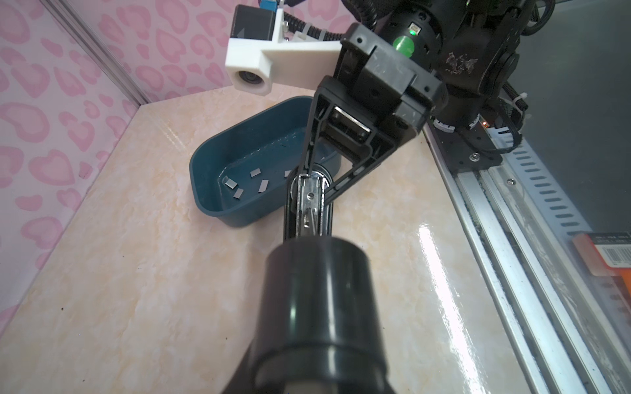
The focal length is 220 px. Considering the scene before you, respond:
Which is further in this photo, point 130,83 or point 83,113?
point 130,83

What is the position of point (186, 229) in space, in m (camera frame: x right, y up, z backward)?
(-0.210, -0.052, -0.383)

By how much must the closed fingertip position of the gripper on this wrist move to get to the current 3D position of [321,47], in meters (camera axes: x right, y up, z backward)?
(0.010, 0.145, -0.054)

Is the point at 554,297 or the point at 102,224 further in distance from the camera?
the point at 102,224

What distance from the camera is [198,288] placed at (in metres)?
0.324

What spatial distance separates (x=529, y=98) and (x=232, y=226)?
53.7cm

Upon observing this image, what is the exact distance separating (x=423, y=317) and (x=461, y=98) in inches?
11.05

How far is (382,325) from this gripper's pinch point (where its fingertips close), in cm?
20.4

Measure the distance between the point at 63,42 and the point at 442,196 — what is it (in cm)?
85.2

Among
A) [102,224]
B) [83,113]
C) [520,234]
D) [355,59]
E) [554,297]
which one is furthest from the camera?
[83,113]

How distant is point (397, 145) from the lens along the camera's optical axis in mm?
146

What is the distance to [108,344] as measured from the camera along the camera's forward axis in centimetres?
30.7

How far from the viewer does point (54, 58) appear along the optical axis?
1.606ft

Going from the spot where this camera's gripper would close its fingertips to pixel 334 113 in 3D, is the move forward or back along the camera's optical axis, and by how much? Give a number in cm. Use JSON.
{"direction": "forward", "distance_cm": 5.4}

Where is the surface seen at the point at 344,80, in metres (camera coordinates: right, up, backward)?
(0.025, 0.073, -0.149)

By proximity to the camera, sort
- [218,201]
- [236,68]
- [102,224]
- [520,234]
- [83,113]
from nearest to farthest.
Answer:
[236,68], [520,234], [218,201], [102,224], [83,113]

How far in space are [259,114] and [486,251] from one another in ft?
1.286

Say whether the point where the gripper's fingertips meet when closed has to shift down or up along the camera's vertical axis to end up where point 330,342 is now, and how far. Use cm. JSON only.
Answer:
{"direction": "up", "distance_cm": 1.8}

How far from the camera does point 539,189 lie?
295mm

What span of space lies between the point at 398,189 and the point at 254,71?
0.267 meters

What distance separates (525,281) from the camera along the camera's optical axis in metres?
0.249

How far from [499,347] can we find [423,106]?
0.253 metres

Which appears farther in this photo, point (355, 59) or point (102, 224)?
point (102, 224)

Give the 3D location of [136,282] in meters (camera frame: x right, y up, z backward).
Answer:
(-0.269, -0.127, -0.349)

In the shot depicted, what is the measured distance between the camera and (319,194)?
143 mm

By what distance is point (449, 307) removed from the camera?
0.251 meters

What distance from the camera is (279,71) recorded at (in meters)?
0.170
